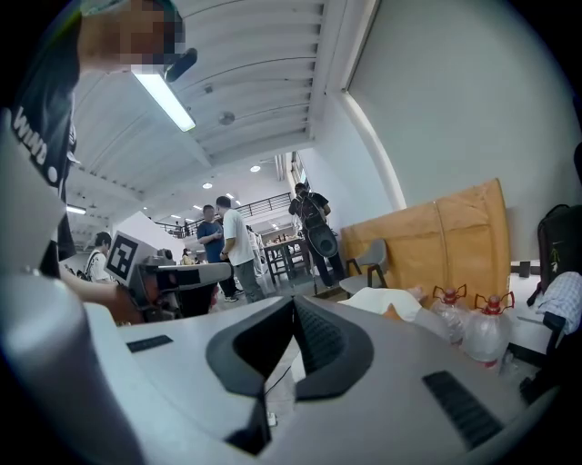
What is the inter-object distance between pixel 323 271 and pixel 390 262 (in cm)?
98.5

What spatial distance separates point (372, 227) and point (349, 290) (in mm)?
725

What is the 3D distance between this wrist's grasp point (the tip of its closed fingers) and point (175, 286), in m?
0.151

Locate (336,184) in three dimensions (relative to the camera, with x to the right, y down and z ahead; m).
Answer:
(0.712, -0.696, 2.069)

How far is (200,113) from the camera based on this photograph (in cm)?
128.7

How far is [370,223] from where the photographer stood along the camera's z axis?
4.629 feet

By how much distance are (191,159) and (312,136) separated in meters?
2.279

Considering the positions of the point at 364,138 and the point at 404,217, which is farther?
the point at 364,138

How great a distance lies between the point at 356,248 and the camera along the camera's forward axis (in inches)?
72.60

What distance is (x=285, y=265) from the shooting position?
284.4 centimetres

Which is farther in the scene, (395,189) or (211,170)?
(211,170)

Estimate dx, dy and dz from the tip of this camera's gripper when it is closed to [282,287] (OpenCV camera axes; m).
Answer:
(-0.158, 1.039, 2.304)

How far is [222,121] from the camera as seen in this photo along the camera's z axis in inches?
48.16

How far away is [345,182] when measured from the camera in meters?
1.776

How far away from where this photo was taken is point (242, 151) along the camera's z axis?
2.233m

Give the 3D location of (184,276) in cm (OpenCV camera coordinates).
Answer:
(-14.0, 6.3, 14.7)

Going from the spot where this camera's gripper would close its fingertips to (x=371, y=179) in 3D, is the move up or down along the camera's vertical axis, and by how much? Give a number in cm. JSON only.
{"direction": "up", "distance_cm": 55.7}

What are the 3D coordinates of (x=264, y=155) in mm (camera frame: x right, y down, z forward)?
(-501, -1347, 2338)

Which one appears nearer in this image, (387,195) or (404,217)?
(404,217)

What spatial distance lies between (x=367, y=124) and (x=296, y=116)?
1.284 meters

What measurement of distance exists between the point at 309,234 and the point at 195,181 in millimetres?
2386

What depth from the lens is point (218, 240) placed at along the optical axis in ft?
6.788

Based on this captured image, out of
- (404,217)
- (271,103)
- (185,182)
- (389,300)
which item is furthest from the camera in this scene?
(185,182)

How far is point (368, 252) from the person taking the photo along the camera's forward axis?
1399 mm

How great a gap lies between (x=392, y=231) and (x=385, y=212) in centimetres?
20.0

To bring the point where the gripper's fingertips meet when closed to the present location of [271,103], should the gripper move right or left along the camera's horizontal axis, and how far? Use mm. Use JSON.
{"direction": "left", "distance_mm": 275}

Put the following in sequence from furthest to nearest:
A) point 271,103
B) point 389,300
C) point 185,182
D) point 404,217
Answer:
point 185,182
point 271,103
point 404,217
point 389,300
